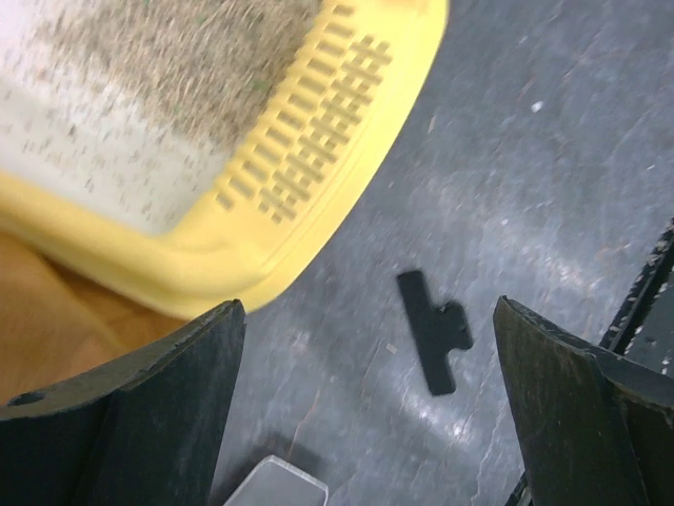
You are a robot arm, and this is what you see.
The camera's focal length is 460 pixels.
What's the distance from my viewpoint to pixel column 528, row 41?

Looks like 14.0 in.

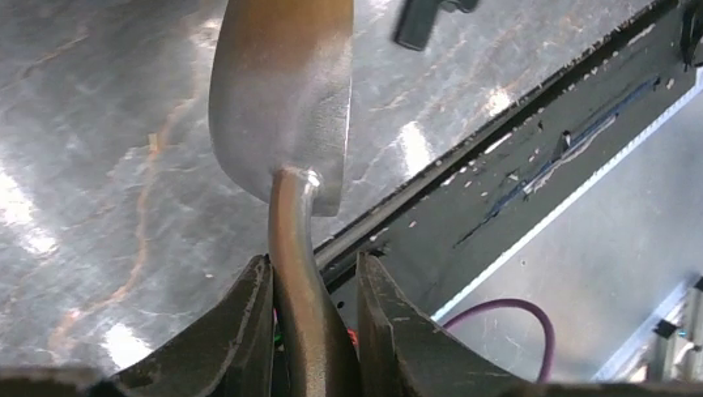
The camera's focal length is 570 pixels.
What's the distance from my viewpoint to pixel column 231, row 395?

Looks like 2.7 in.

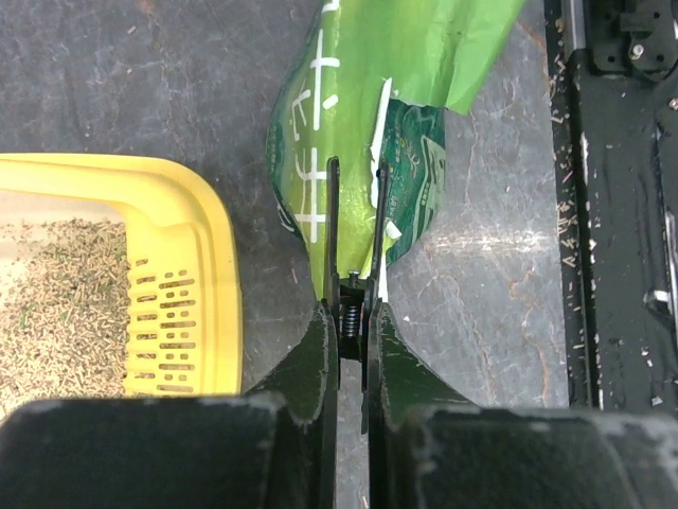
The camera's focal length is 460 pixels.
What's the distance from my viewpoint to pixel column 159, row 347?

Looks like 11.5 in.

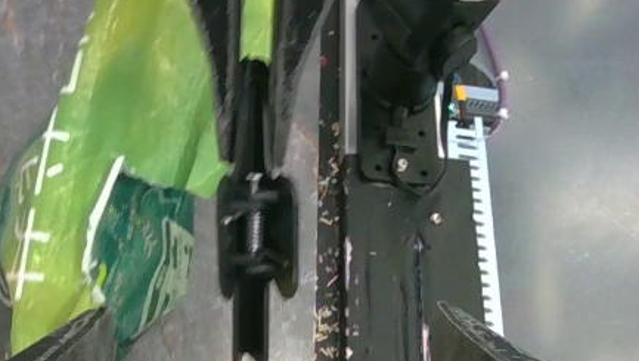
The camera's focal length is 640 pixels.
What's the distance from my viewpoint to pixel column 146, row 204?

Looks like 14.9 in.

